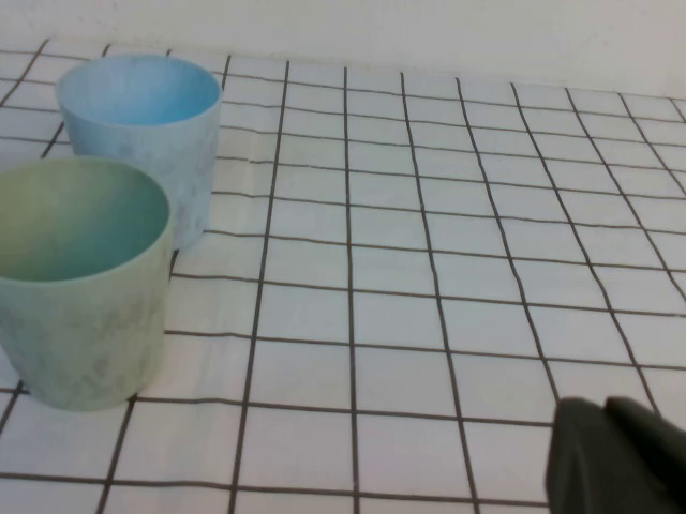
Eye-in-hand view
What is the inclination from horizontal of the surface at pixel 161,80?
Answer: 72°
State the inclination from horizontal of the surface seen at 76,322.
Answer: 83°
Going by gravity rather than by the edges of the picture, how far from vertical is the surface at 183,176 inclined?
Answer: 6°
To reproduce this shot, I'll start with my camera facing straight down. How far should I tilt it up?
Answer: 50°
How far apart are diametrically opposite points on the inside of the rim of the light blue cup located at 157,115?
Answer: 7 cm
